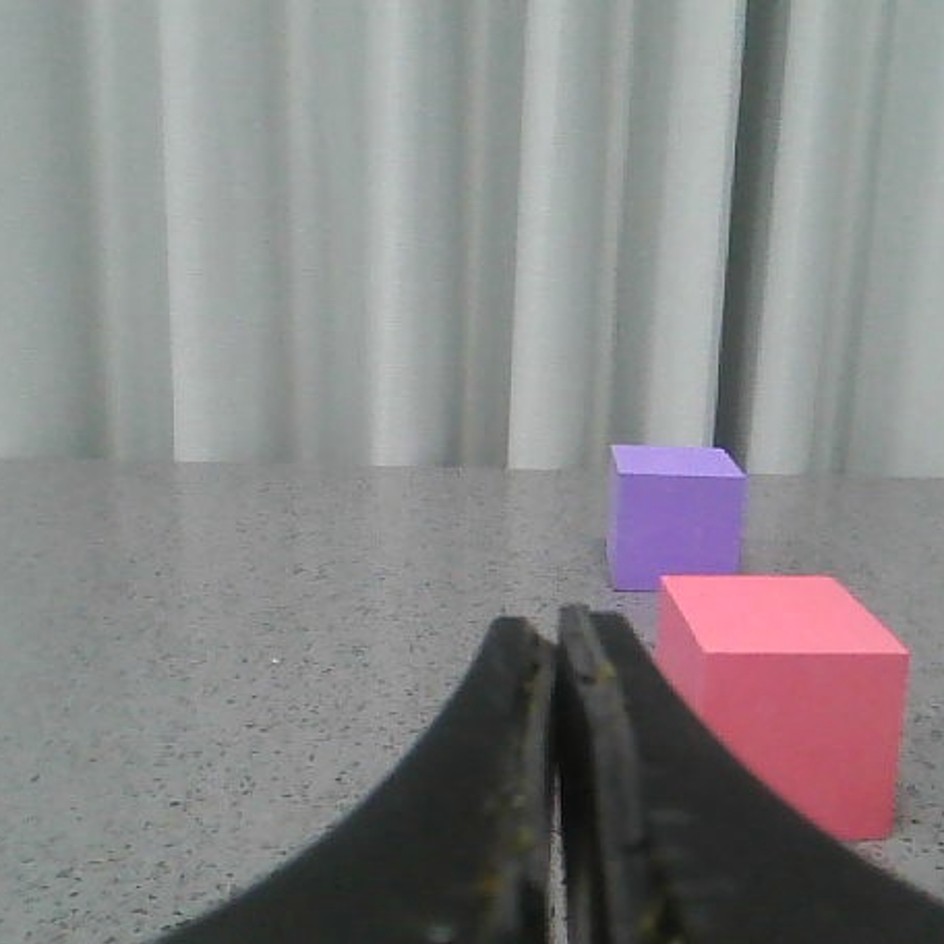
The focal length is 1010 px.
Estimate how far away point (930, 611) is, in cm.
48.4
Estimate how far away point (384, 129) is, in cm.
66.6
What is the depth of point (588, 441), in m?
0.742
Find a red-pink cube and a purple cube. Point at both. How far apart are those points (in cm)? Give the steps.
Red-pink cube: pixel (783, 698), depth ≈ 29.1 cm
Purple cube: pixel (675, 516), depth ≈ 48.6 cm
Offset across the image ≈ 4.0 cm
Depth offset = 48.6 − 29.1 = 19.5 cm
Distance = √(offset across the image² + depth offset²) = √(4.0² + 19.5²) = 19.9 cm
